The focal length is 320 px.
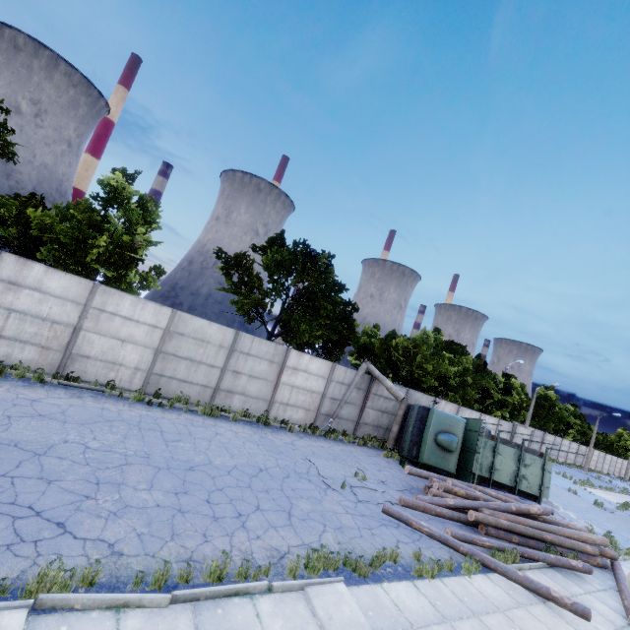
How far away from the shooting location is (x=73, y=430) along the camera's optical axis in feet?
27.6

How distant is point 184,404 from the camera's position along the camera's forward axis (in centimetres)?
1316

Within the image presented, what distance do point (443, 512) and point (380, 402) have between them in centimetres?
814

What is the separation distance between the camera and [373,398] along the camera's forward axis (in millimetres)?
18875

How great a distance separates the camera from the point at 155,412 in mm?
11602

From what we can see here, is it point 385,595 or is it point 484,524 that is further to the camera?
point 484,524

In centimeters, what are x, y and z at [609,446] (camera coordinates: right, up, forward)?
(6242, -2782, 6669)

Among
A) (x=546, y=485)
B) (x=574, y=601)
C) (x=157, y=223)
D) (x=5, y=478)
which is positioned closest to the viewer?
(x=5, y=478)

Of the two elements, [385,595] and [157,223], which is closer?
[385,595]

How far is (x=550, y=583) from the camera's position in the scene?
372 inches

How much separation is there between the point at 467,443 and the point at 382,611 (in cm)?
1271

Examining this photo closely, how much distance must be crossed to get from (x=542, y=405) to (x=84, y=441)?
59.8 metres

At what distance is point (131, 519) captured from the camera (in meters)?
6.03

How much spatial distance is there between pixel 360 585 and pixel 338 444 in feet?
31.4

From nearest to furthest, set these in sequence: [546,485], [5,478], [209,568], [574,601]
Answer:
1. [209,568]
2. [5,478]
3. [574,601]
4. [546,485]

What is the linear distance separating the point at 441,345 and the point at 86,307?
103 feet

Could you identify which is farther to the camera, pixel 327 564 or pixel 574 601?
pixel 574 601

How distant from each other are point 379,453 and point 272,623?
43.2 feet

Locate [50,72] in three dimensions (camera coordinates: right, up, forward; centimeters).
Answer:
(-5637, 5176, 6719)

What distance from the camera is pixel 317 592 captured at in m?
5.76

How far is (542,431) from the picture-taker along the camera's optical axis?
1825 inches

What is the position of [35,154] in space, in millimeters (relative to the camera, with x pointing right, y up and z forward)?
(-60188, 34712, 67938)

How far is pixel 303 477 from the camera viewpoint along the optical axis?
10602 mm
